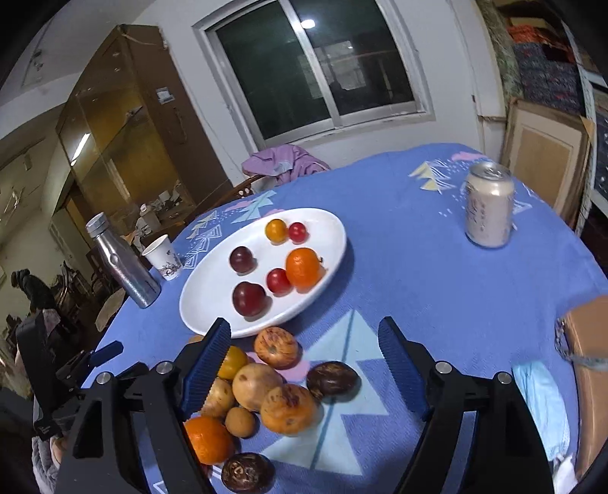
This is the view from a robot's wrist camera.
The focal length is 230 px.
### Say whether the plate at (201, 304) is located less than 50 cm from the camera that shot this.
yes

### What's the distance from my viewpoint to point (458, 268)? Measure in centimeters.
22.2 cm

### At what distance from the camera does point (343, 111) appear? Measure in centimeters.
122.6 cm

